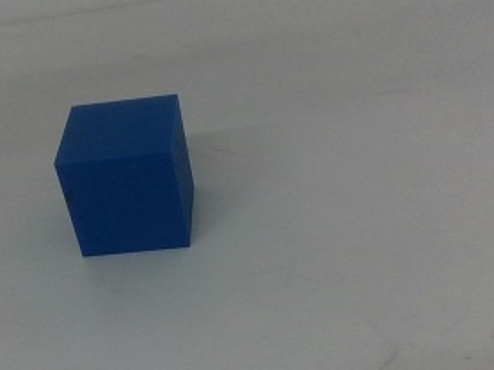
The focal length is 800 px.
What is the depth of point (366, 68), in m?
0.47
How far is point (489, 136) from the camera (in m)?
0.39
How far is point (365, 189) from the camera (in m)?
0.37
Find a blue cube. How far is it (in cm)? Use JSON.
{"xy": [123, 164], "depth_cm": 33.4}
